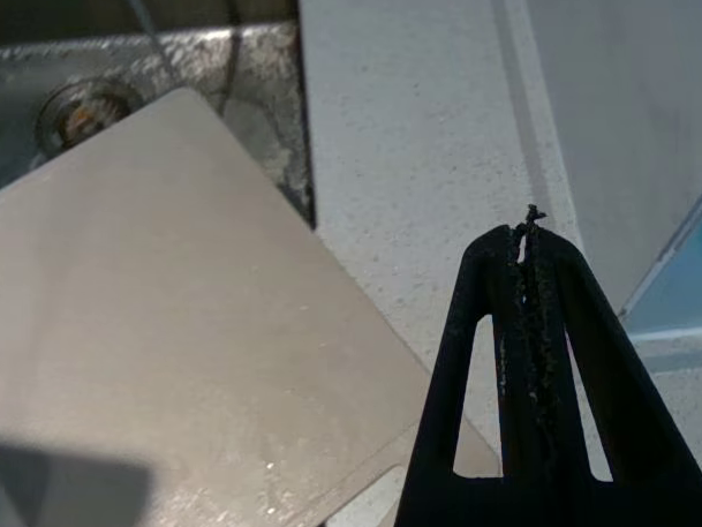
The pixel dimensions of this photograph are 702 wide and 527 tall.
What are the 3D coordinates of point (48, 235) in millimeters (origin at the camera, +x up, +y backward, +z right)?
(19, -545, -206)

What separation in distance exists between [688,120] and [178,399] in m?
0.349

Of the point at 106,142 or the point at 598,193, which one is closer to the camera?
the point at 598,193

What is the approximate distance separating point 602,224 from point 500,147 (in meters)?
0.154

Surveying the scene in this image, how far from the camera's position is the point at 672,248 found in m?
0.320

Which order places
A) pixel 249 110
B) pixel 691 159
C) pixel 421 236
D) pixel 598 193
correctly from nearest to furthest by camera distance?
pixel 691 159 → pixel 598 193 → pixel 421 236 → pixel 249 110

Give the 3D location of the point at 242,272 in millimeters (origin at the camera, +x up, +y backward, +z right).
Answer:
(-7, -522, -72)

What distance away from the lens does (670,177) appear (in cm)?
30.9

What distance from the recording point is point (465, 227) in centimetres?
52.3

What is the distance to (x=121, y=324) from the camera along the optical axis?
0.514m

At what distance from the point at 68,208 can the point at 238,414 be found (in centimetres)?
19.7

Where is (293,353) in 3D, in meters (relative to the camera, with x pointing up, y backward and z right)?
(-0.059, -0.495, -0.036)

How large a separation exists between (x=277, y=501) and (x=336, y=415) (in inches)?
2.43

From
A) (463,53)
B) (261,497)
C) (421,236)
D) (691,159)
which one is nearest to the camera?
(691,159)

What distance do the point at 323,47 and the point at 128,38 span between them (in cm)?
37.4

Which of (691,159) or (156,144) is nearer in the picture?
(691,159)

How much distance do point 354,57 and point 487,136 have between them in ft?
0.408

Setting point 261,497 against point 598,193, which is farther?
point 261,497

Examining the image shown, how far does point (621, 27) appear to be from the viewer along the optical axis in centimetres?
34.6

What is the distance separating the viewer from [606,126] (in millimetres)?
384

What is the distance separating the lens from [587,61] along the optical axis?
0.405 m

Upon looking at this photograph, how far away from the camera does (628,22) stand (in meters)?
0.338

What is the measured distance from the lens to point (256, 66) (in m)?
0.863
